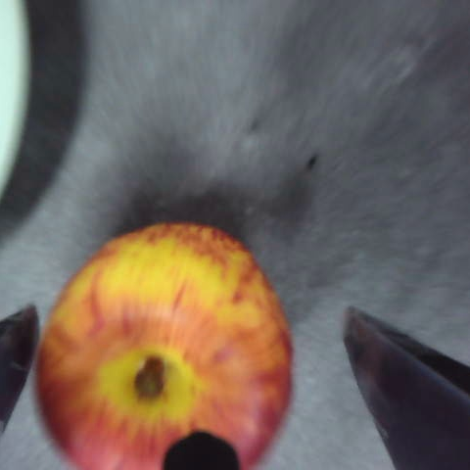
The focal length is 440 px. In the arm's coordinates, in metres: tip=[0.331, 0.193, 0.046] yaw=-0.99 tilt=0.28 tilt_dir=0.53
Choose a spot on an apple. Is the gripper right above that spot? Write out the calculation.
Apple: pixel (164, 343)
Going straight down, the gripper lands at: (193, 319)
Gap right in the image ≈ -0.008 m
Gap up in the image ≈ 0.003 m
Image right, in the arm's axes = (cos(yaw), sin(yaw)) = (cos(-0.99), sin(-0.99)) = (0.549, -0.836)
Image up, in the arm's axes = (-sin(yaw), cos(yaw)) = (0.836, 0.549)
Move = gap right × image right + gap up × image up = -0.008 × (0.549, -0.836) + 0.003 × (0.836, 0.549) = (-0.002, 0.008) m
Goal = tip + move = (0.331, 0.193) + (-0.002, 0.008) = (0.329, 0.201) m
Length of the move = √((-0.002)² + 0.008²) = 0.008 m
Lined up (within 0.02 m)? 0.008 < 0.02, so yes
